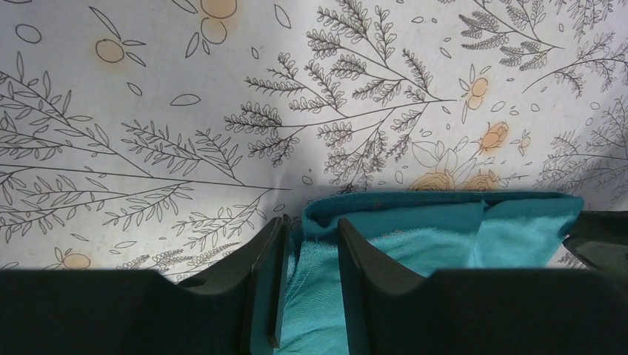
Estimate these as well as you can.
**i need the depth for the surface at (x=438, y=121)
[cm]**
I'd estimate 17.5 centimetres.

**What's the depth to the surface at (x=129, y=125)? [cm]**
It's 12.6 centimetres away.

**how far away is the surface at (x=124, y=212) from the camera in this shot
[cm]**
Roughly 14.2 centimetres.

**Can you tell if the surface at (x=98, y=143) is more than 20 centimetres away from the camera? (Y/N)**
N

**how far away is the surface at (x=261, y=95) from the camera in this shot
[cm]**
Depth: 13.7 centimetres.

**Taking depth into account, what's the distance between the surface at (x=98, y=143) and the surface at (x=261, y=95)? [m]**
Estimated: 0.067 metres.

